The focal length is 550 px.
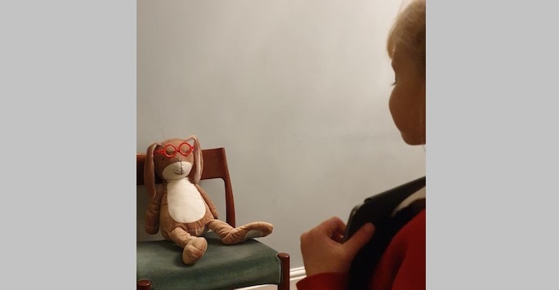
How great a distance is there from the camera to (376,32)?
916 millimetres

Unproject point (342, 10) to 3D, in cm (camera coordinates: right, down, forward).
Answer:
(12, -25, 103)

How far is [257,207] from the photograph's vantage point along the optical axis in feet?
3.89

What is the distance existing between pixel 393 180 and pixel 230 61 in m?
0.44

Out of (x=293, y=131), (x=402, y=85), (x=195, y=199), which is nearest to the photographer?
(x=402, y=85)

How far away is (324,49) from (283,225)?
0.35m

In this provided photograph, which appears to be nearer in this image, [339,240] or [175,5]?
[339,240]

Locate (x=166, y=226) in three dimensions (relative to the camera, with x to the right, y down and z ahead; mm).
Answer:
(-267, 193, 1303)

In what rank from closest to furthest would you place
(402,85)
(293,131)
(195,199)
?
(402,85)
(293,131)
(195,199)

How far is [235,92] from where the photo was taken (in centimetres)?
115

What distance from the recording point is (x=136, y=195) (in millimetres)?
1296

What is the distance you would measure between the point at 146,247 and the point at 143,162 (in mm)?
202

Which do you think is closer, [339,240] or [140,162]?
[339,240]

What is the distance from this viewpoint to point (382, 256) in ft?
2.93

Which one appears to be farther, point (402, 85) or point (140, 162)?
point (140, 162)

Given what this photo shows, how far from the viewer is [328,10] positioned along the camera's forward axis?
1.04 meters

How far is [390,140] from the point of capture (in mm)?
939

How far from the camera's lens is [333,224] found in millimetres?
922

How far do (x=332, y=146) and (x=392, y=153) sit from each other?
151mm

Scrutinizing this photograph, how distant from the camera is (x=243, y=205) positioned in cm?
121

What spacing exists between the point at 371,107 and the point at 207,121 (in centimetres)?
37

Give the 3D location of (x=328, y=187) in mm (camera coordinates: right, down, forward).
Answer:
(91, 78, 1012)

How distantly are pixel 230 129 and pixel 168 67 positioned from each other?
180 millimetres
